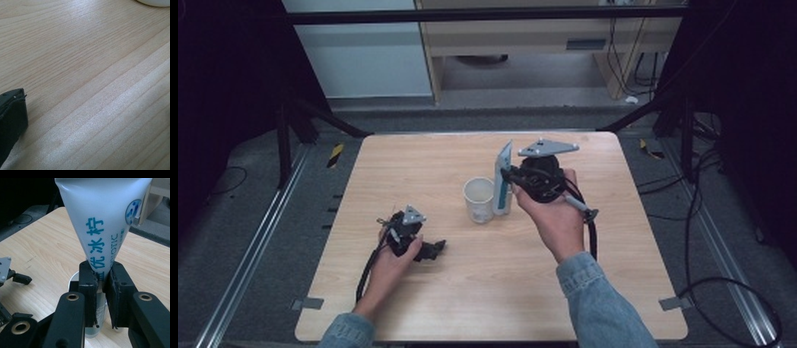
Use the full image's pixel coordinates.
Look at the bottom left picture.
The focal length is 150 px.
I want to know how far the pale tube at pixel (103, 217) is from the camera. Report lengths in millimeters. roughly 61 millimeters
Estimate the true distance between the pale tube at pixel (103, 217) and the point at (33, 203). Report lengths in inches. roughly 68.1 inches
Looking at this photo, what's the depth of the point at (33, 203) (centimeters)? roughly 159.0 centimeters
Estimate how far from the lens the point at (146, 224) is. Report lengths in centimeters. roughly 156.8 centimeters
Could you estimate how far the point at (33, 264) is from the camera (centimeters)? roughly 42.9 centimeters
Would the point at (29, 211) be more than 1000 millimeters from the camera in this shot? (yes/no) yes
